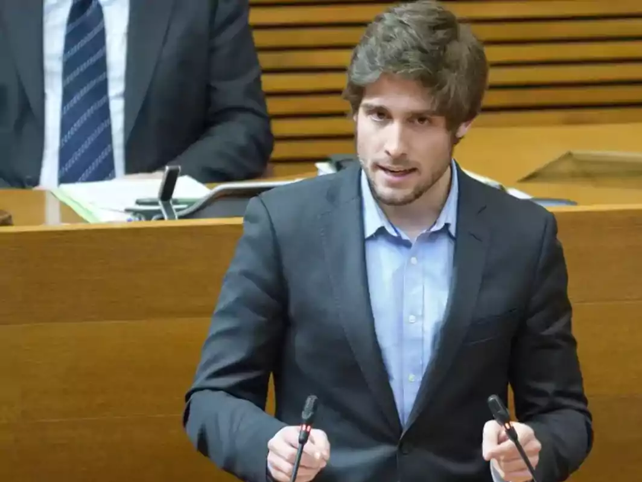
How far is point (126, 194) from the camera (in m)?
7.970
